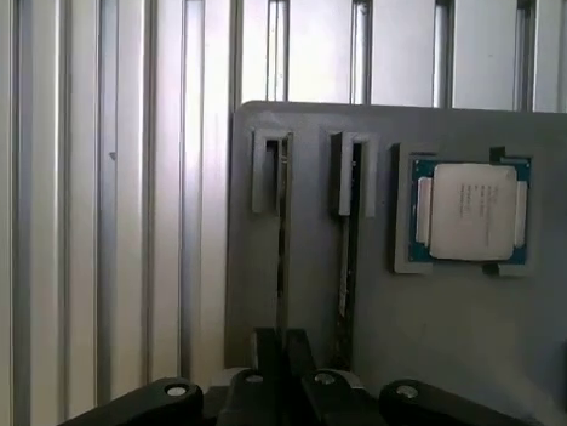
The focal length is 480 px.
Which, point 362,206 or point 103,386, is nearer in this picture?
point 362,206

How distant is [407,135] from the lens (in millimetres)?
224

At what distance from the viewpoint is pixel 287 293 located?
22.2cm

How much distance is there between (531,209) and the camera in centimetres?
22.0

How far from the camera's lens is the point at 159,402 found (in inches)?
3.70

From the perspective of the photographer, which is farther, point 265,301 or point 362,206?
point 265,301

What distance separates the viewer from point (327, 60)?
0.741ft

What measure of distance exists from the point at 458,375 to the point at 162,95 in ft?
0.630

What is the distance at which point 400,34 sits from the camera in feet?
0.751

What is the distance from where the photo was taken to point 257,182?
0.197 meters

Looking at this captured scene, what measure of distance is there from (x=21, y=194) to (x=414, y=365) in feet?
0.665

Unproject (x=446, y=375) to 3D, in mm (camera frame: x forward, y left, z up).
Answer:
(233, -76, -76)

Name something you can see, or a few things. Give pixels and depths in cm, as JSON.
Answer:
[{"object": "processor chip", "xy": [469, 213], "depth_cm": 21.5}, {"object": "ram", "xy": [282, 238], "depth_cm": 22.0}, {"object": "grey holder", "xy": [378, 311], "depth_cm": 22.7}]

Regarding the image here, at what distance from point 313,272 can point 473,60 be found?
127 millimetres

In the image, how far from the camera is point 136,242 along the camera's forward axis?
0.729 feet

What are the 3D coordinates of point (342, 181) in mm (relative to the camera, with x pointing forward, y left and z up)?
(199, -24, 13)

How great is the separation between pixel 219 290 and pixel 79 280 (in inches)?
2.64
